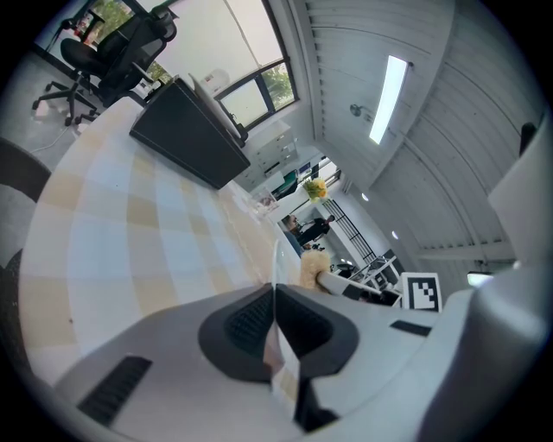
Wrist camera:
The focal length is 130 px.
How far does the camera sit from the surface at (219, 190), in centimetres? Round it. 29 centimetres
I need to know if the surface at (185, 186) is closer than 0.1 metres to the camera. No
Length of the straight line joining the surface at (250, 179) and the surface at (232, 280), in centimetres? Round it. 278 centimetres
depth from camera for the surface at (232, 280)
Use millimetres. 143 millimetres
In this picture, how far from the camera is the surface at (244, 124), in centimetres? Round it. 231 centimetres
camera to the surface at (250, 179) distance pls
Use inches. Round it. 107 inches
